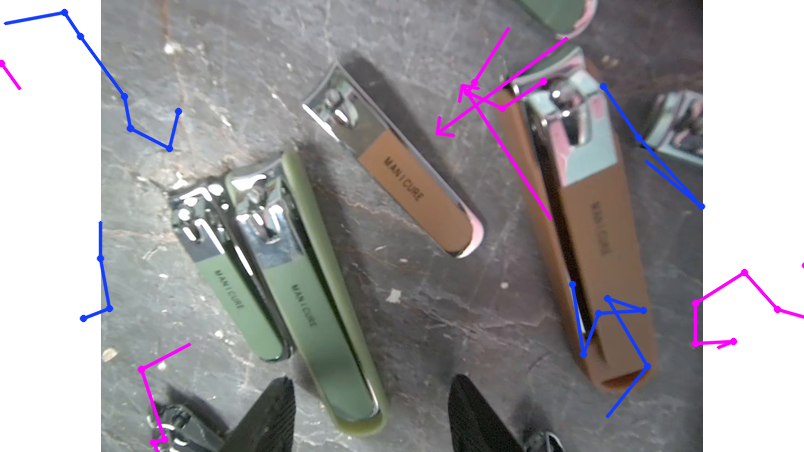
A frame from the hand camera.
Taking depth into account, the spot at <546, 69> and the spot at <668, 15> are 1.4 in apart.
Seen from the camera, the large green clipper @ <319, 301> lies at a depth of 3.5 in.
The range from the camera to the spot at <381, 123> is 3.2 in.
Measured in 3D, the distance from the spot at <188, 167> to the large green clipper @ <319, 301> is 2.1 in.
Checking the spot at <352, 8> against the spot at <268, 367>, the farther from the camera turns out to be the spot at <268, 367>.
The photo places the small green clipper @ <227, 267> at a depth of 3.4 in.
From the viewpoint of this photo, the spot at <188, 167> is 3.4 in away.
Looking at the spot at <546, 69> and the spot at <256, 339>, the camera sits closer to the spot at <546, 69>.
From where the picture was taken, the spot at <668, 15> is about 3.2 in away.
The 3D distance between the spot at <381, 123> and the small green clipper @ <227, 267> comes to 2.3 in.
